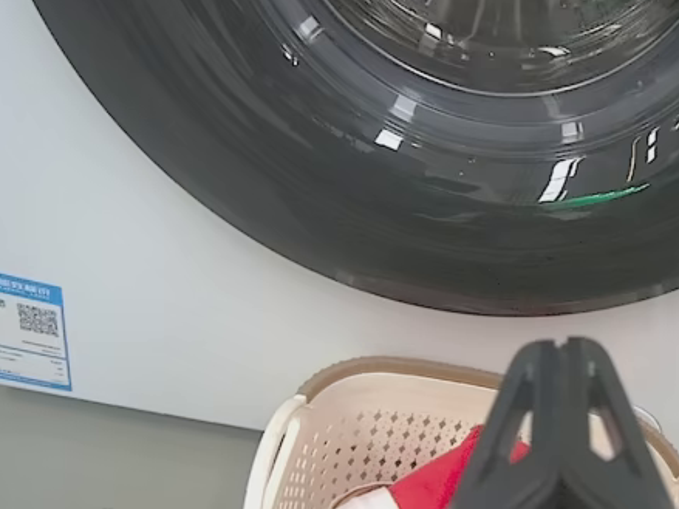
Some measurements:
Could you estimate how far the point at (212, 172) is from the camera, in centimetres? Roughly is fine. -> Roughly 44 centimetres from the viewpoint.
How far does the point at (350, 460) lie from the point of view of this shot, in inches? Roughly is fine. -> It's about 22 inches away.
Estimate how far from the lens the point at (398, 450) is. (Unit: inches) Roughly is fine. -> Looks like 22 inches.
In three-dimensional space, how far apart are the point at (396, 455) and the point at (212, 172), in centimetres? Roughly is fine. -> About 25 centimetres.
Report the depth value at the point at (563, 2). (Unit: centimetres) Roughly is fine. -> Looks like 41 centimetres.
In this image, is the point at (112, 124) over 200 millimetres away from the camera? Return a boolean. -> true
